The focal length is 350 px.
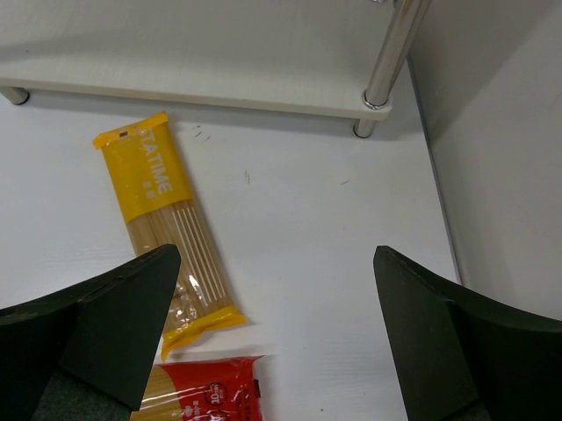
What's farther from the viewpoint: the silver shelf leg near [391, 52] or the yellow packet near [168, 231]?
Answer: yellow packet
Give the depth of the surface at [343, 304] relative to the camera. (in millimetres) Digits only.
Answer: 380
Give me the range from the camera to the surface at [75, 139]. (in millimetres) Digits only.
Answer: 438
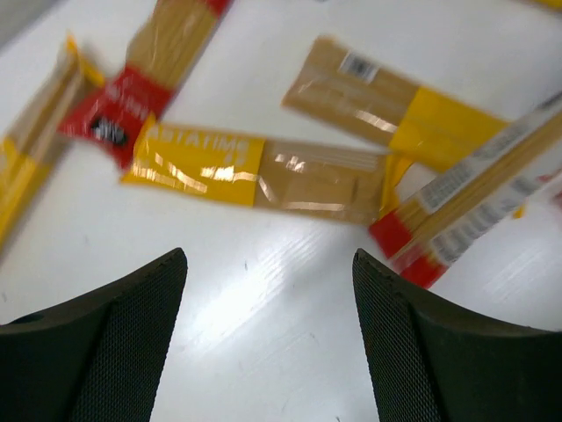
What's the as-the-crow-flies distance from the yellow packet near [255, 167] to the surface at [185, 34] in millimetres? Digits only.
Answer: 178
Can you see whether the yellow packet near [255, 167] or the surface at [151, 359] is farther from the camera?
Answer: yellow packet near [255, 167]
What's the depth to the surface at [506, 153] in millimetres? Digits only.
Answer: 252
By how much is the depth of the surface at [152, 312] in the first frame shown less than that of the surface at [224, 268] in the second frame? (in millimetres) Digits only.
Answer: 262
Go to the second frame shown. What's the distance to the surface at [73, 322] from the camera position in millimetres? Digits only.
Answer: 71
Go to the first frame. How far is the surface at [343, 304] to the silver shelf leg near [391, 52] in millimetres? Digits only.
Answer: 259
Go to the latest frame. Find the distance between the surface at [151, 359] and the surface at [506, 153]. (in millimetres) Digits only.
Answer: 267
